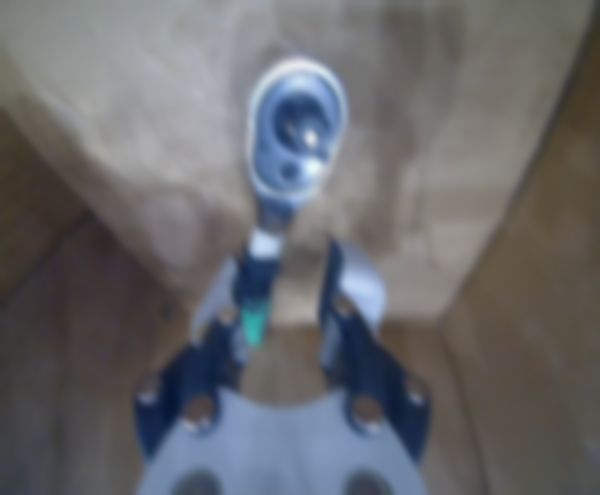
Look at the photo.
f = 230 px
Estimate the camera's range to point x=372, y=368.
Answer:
Approx. 6.7 cm
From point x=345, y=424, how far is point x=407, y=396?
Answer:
Approx. 2.1 cm
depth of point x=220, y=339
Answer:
Approx. 7.7 cm
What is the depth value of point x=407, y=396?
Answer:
Approx. 6.4 cm
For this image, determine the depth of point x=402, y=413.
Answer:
Approx. 6.2 cm
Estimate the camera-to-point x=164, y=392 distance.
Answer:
Approx. 6.5 cm
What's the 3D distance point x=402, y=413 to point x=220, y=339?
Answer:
Approx. 5.9 cm
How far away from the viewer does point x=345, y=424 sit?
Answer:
Approx. 5.7 cm
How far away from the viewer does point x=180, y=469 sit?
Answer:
Approx. 5.1 cm
